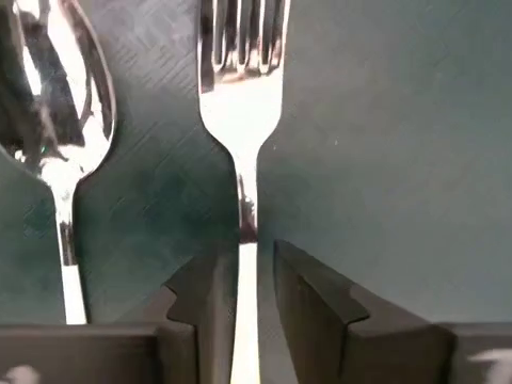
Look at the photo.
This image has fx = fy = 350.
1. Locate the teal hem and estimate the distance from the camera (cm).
I can't tell, because I don't see any teal hem.
2. How far do you have to raise or lower the gripper, in its own frame, to point straight at the spoon at <41, 86> (cm)?
5.1 cm up in the tool frame.
3. How far does the fork at <241, 64> sit to either side of the jaws (cm)?
About 0.2 cm left, I think.
